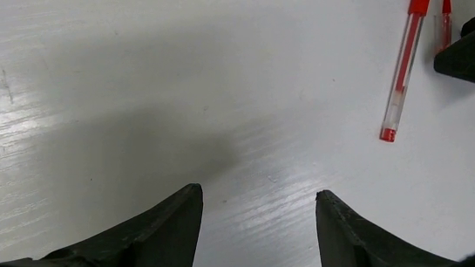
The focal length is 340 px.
Q1. Going 20 cm along the direction the fingers point: short of the small red pen cap at <446, 10> still?
A1. No.

